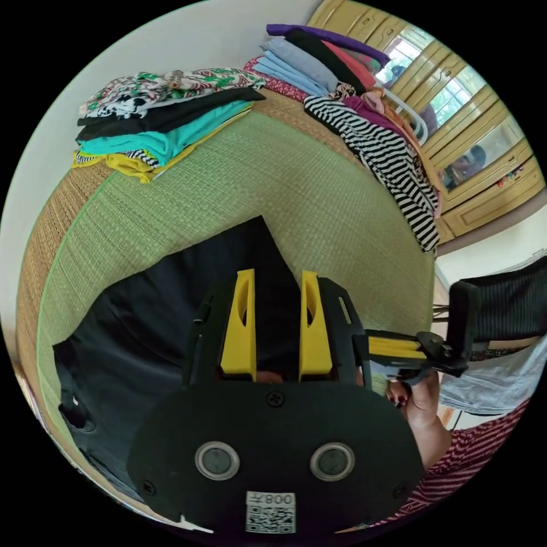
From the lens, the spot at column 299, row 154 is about 0.283 meters away.
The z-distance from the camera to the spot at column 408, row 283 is 0.283 meters.
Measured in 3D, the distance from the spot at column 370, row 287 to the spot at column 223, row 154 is 0.365 meters.
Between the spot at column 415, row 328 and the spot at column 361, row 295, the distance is 0.188 meters.
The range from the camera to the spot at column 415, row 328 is 0.266 meters.
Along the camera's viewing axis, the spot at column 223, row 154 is 0.238 meters out.
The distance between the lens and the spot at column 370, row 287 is 0.255 meters.
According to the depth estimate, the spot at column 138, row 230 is 0.181 meters from the camera.
